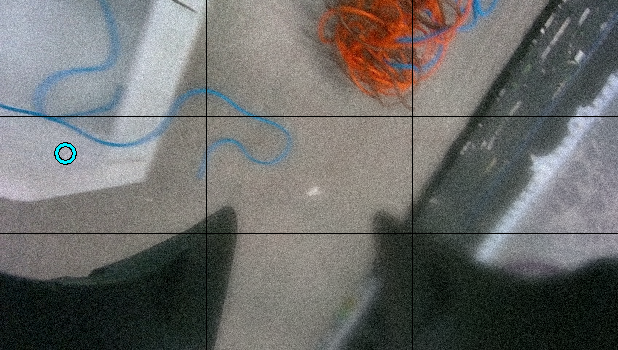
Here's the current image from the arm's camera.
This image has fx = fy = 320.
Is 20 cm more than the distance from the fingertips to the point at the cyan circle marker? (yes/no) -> Yes
